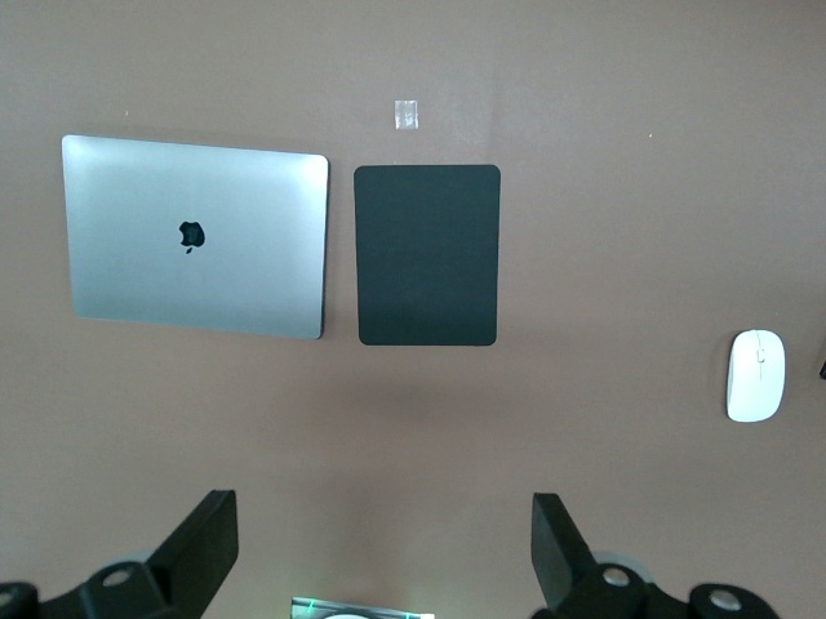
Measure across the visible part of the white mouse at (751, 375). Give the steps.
Physical size ≈ 6.2 cm
Edges: (728, 375), (784, 375)
Size in pixels = 784 − 728 = 56 px
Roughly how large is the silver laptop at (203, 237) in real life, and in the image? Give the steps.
Physical size ≈ 30.5 cm
Edges: (67, 226), (324, 247)
Size in pixels = √((324 − 67)² + (247 − 226)²) = 258 px
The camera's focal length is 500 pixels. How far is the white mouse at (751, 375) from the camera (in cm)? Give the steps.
Distance = focal length × physical size ÷ size in pixels = 500 × 6.2 ÷ 56 = 55.4 cm
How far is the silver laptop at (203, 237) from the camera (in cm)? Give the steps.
Distance = focal length × physical size ÷ size in pixels = 500 × 30.5 ÷ 258 = 59.1 cm
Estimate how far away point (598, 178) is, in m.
0.547
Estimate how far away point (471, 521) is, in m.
0.648
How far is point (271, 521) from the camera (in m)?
0.663
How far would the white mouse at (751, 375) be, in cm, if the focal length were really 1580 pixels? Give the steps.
Distance = focal length × physical size ÷ size in pixels = 1580 × 6.2 ÷ 56 = 174.9 cm
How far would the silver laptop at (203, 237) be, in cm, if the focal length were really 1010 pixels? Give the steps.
Distance = focal length × physical size ÷ size in pixels = 1010 × 30.5 ÷ 258 = 119.4 cm
